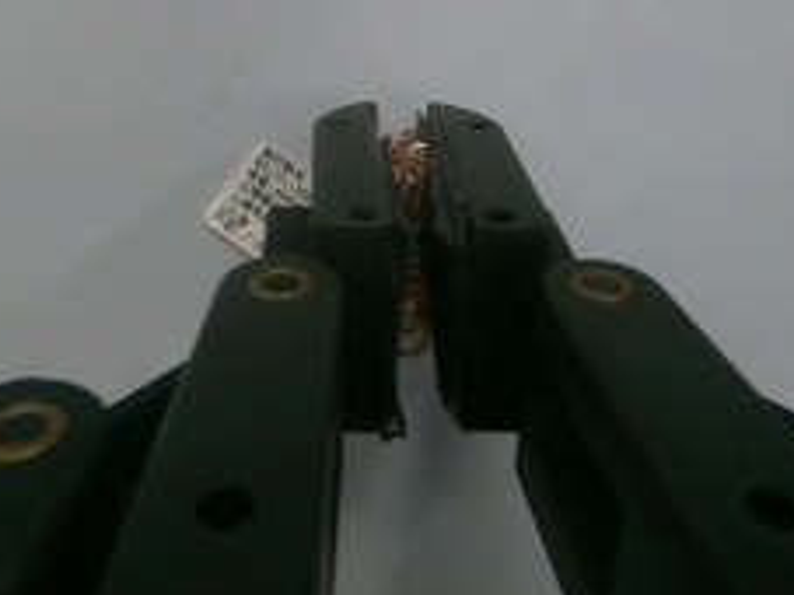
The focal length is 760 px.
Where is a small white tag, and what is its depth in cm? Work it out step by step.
Pixel: (271, 183)
Edges: (230, 241), (291, 160)
Size in pixels = √((291 - 230)² + (241 - 160)²) = 101 px
True size ≈ 1.5 cm
Depth = focal length · true size / size in pixels = 760 · 1.5 / 101 = 11.3 cm
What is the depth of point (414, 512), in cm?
10.4
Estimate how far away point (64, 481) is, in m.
0.05
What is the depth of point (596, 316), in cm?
6.9
